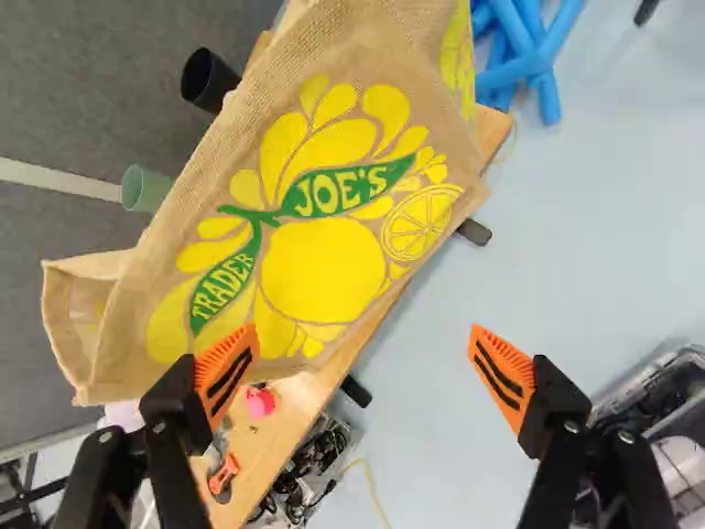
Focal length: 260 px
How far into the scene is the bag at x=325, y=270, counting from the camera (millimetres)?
Roughly 355mm.
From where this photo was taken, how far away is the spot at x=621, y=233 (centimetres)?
Roughly 84.1cm.
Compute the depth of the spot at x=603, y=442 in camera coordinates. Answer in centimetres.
Roughly 10.2cm.
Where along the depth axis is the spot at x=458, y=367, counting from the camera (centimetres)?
Roughly 106.3cm.
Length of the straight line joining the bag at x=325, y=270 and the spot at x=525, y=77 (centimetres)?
Roughly 96.7cm.
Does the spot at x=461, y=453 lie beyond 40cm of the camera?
Yep.
